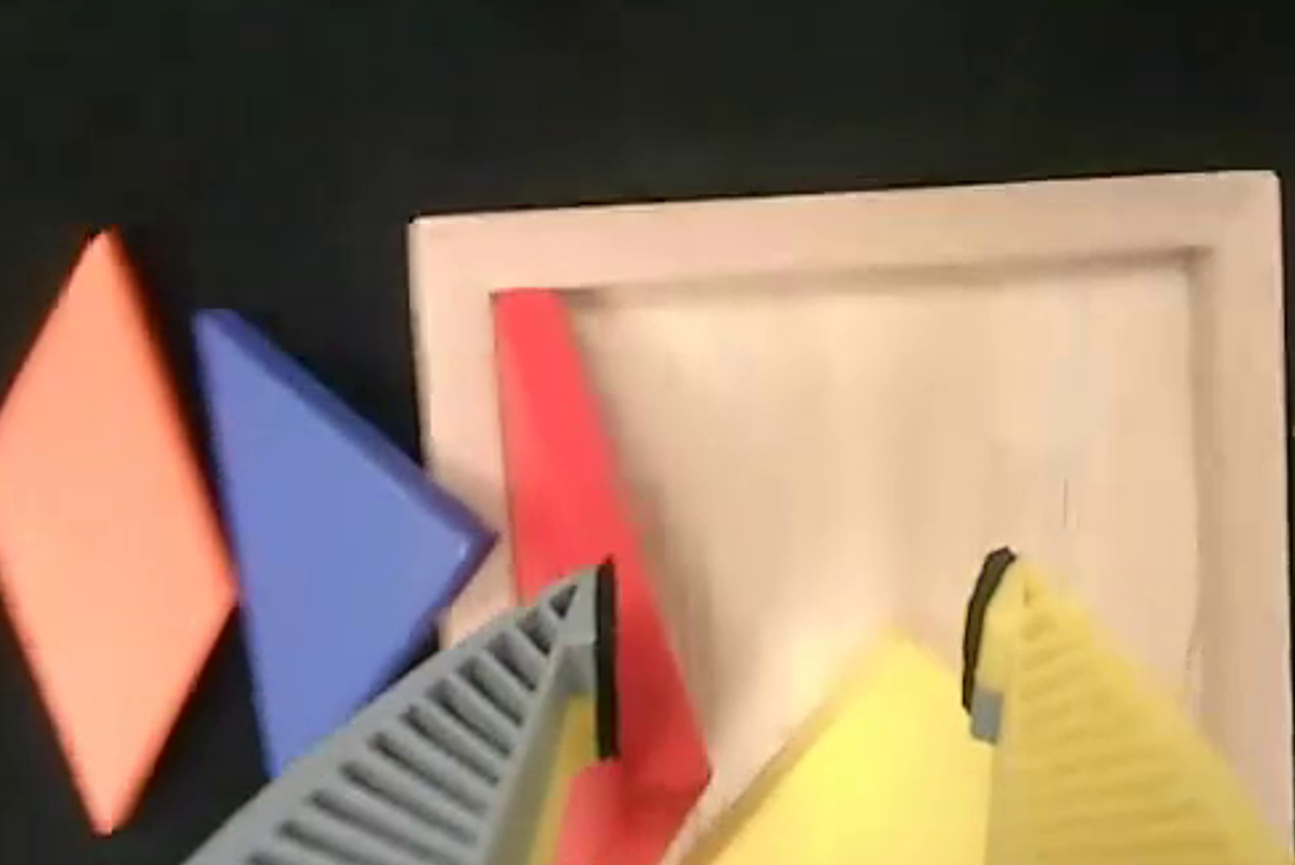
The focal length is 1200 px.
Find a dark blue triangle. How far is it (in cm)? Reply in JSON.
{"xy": [323, 530], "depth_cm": 15.4}
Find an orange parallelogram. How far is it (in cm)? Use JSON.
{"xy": [99, 525], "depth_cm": 15.4}
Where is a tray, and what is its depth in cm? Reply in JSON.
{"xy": [841, 227], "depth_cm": 17.0}
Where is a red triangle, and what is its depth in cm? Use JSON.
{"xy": [562, 451], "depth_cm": 16.0}
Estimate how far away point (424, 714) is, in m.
0.10
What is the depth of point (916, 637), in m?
0.18
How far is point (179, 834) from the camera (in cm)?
16.3
